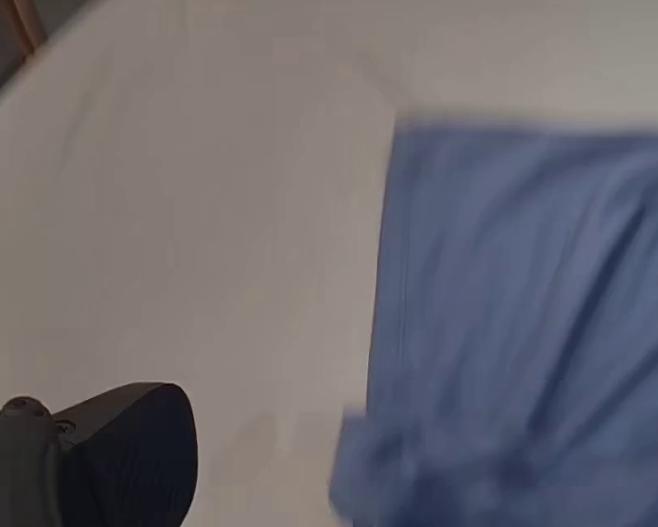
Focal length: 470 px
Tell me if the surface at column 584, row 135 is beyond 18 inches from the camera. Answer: nope
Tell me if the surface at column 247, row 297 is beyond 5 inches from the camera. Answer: yep
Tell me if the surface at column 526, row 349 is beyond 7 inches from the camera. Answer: yep
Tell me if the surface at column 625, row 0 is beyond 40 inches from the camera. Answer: nope
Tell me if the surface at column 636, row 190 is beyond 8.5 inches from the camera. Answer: yep
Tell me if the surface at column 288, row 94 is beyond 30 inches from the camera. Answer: nope
